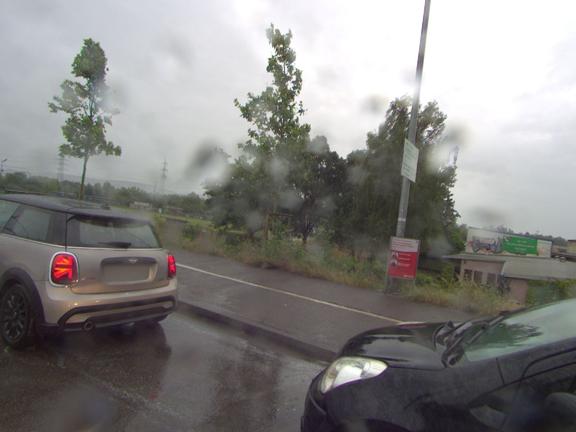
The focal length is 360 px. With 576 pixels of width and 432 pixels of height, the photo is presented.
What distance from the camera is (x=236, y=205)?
4625 centimetres

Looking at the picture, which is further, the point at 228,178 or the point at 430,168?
the point at 228,178

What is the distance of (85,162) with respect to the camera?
17.5 metres

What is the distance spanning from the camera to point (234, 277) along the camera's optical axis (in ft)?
25.8

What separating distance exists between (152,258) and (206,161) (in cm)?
4182

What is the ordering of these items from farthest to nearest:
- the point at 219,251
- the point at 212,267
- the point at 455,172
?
the point at 455,172 → the point at 219,251 → the point at 212,267

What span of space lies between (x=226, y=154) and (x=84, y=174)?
90.6 feet

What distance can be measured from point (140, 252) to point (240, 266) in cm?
549

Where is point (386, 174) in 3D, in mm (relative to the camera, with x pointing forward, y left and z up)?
(32747, -9114, 3718)

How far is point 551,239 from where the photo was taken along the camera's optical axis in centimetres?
4596

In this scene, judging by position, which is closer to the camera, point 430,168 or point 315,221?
point 430,168

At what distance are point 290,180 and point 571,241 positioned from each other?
61.3 meters

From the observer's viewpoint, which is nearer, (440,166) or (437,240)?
(440,166)

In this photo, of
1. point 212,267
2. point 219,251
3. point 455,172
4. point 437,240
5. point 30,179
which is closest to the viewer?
point 212,267

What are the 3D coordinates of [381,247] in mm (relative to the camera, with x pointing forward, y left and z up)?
(32787, -8742, -2790)

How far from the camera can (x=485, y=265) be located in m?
33.9

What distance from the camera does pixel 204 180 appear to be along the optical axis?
144 ft

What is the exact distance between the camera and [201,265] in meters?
8.76

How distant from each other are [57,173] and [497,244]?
5164cm

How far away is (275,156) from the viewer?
1099 cm

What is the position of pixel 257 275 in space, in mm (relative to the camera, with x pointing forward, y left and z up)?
(8275, 716, -1347)

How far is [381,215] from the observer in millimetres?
32986

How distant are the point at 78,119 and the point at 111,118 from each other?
6.79 ft
